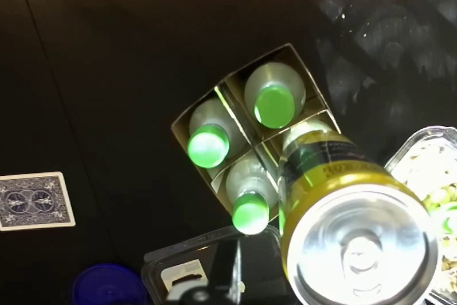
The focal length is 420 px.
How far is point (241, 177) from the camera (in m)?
0.328
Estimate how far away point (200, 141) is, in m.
0.272
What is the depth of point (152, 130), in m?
0.444
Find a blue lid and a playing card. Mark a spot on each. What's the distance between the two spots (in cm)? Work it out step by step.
Blue lid: pixel (108, 285), depth ≈ 50.8 cm
Playing card: pixel (27, 196), depth ≈ 47.4 cm
Gap in the image plane ≈ 13.2 cm
Depth gap = 50.8 − 47.4 = 3.4 cm
Distance = √(gap in the image plane² + depth gap²) = √(13.2² + 3.4²) = 13.6 cm
